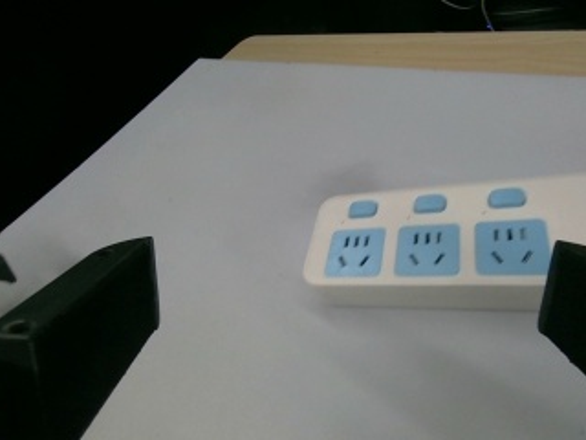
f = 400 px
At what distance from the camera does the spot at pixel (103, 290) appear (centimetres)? 7.2cm
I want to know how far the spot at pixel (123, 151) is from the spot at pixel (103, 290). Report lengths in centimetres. 50.7cm
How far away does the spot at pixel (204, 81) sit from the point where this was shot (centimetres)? 56.8cm
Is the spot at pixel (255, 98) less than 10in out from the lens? no
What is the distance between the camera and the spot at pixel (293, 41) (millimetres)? 585mm
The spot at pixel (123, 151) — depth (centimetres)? 53.1cm
